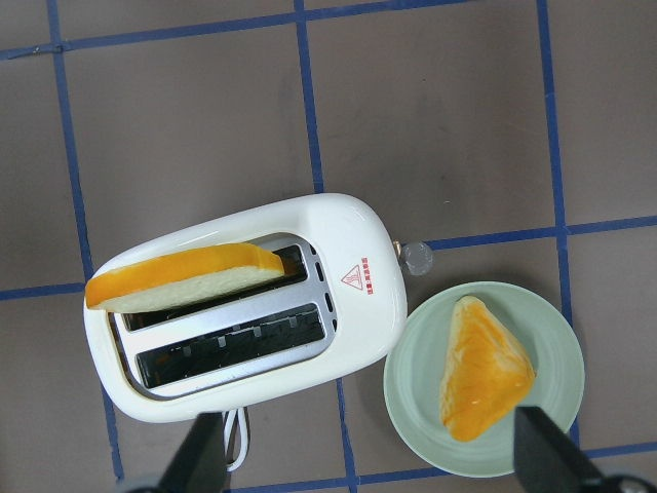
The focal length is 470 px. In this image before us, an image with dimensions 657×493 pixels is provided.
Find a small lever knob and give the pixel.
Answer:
(418,258)

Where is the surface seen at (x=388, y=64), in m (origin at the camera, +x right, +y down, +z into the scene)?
(0.053, -0.178, 0.471)

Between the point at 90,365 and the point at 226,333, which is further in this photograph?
the point at 90,365

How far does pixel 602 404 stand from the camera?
50.0cm

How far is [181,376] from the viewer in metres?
0.341

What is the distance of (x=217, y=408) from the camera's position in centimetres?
32.6

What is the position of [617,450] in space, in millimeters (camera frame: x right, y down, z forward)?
(302, 222, 504)

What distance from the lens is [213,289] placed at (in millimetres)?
300

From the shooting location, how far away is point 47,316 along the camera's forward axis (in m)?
0.491

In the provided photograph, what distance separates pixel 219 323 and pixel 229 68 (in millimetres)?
272

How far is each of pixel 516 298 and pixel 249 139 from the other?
1.021 feet

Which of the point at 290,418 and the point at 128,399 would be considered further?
the point at 290,418

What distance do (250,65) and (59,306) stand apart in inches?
12.46

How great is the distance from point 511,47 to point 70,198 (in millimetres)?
468

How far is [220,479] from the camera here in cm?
14.0

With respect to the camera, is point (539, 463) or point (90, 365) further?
point (90, 365)

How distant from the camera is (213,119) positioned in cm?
47.5

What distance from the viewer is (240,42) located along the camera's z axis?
1.538 ft
